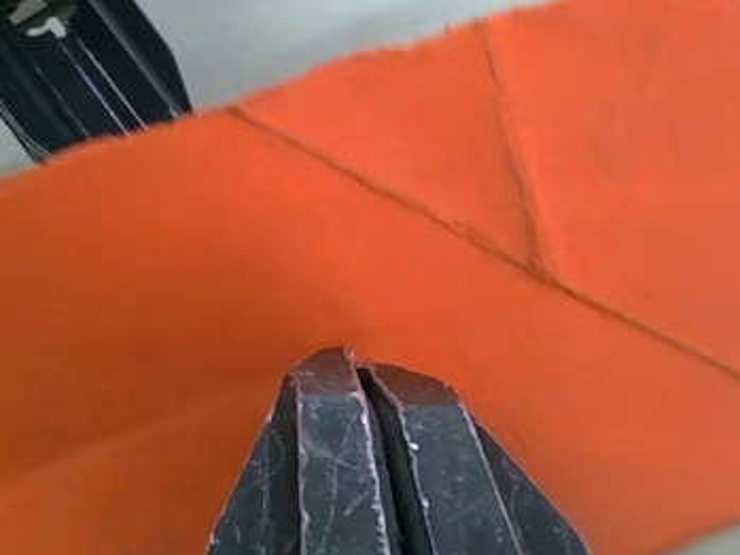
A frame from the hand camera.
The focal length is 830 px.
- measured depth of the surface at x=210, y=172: 10.5 cm
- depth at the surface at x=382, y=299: 10.8 cm
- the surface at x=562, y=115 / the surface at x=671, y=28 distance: 1.9 cm
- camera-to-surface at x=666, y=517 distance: 10.9 cm
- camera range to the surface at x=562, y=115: 11.4 cm
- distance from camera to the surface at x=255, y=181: 10.6 cm
